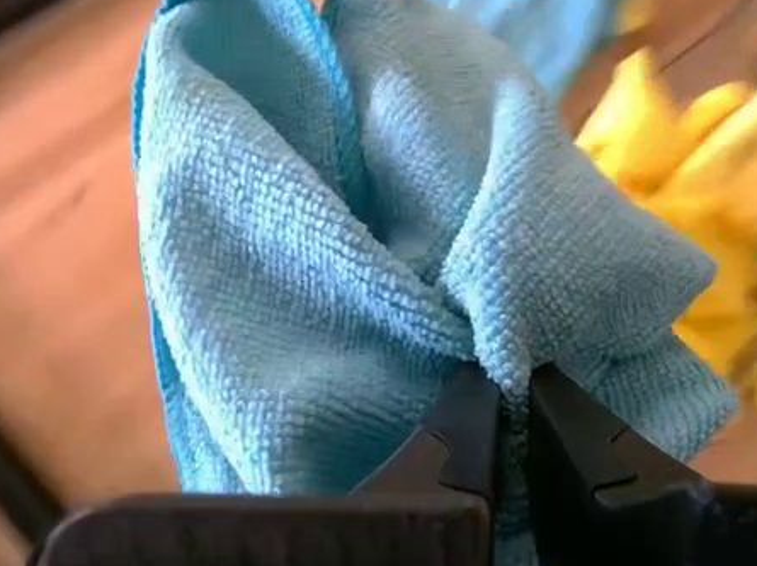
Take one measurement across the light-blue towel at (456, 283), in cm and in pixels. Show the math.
True size ≈ 12.1 cm
Edge pixels: (147, 283), (706, 283)
Size in pixels = 706 − 147 = 559 px
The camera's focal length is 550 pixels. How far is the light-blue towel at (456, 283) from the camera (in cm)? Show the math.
Distance = focal length × true size ÷ size in pixels = 550 × 12.1 ÷ 559 = 11.9 cm
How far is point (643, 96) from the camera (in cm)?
28.9
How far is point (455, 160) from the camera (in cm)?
12.4
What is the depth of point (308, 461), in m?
0.103
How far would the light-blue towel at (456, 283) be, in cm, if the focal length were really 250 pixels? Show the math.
Distance = focal length × true size ÷ size in pixels = 250 × 12.1 ÷ 559 = 5.4 cm
